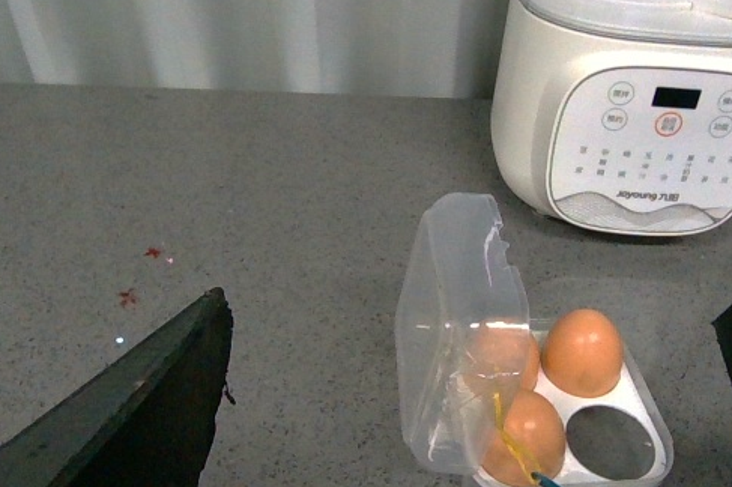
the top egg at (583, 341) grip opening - 4 cm
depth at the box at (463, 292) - 22 cm
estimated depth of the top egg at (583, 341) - 31 cm
